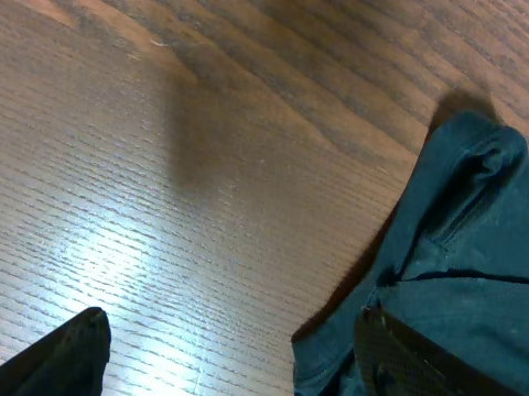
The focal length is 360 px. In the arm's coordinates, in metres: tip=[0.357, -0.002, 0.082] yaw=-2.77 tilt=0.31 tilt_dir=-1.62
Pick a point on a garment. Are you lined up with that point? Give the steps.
Garment: at (474, 276)
Going straight down, the gripper lands at: (206, 233)
Gap right in the image ~ 0.156 m
Gap up in the image ~ -0.029 m
Image right, in the arm's axes = (cos(yaw), sin(yaw)) = (cos(-2.77), sin(-2.77)) = (-0.932, -0.363)
Image up, in the arm's axes = (-sin(yaw), cos(yaw)) = (0.363, -0.932)
Move = gap right * image right + gap up * image up = 0.156 * (-0.932, -0.363) + (-0.029) * (0.363, -0.932) = (-0.156, -0.030) m
Target = tip + move = (0.357, -0.002) + (-0.156, -0.030) = (0.201, -0.032) m
Length of the move = sqrt((-0.156)**2 + (-0.030)**2) = 0.159 m
Lined up (within 0.02 m)? 0.159 >= 0.02, so no
